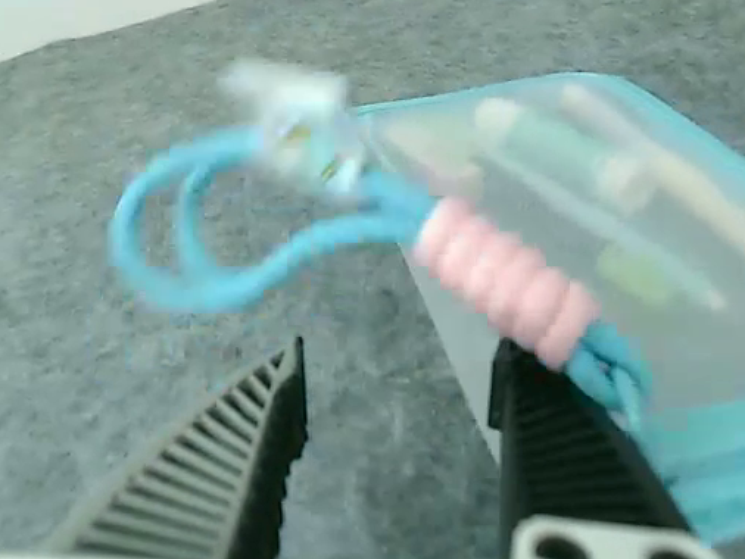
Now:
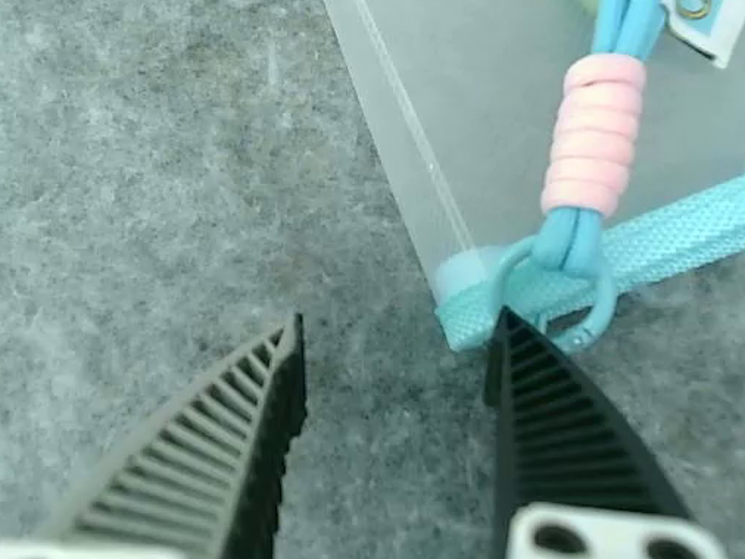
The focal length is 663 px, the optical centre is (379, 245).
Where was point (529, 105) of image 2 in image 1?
hidden
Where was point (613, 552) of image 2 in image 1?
on the gripper
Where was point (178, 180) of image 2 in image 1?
[318, 512]
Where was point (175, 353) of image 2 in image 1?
out of view
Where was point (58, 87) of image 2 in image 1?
hidden
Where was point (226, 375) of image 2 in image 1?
on the gripper
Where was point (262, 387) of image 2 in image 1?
on the gripper
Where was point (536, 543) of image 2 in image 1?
on the gripper
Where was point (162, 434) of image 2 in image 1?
on the gripper
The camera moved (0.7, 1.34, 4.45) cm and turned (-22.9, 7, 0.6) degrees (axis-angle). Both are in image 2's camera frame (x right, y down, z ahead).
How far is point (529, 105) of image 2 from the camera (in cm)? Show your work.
Same point in image 1: hidden, so can't triangulate
Estimated depth ~ 16.8 cm
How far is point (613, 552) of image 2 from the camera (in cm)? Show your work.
Same point in image 1: it moves with the camera, so can't triangulate
Estimated depth ~ 7.3 cm
